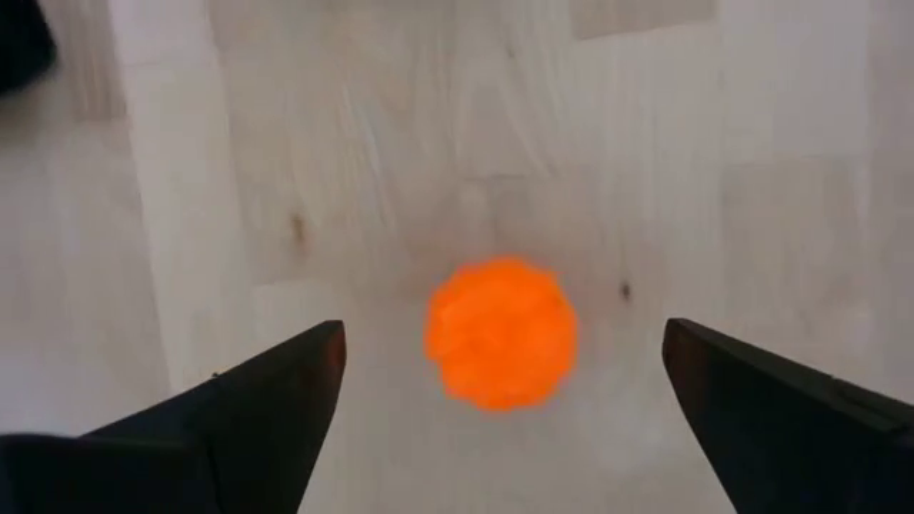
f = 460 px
The forward offset of the orange ball located at [501, 350] from the gripper's fingertips along the approach axis is 5.4cm.
